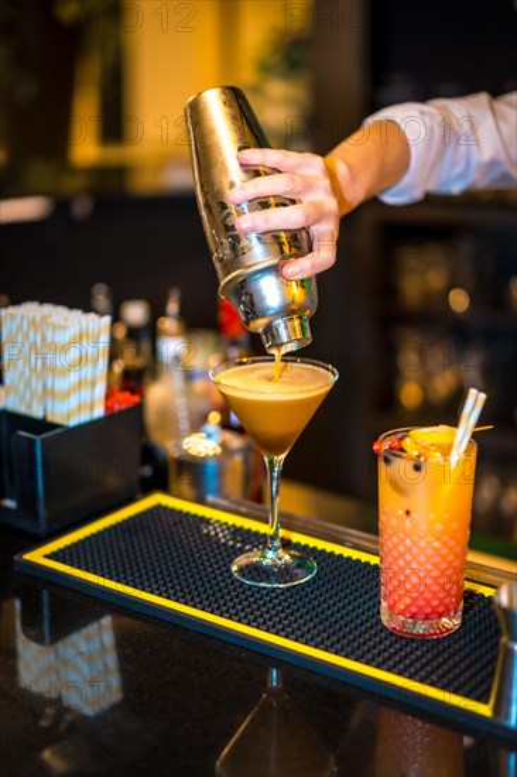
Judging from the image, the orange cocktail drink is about 14.6 centimetres long.
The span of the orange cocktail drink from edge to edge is 6.4 centimetres.
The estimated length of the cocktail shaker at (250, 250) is 20.4 centimetres.
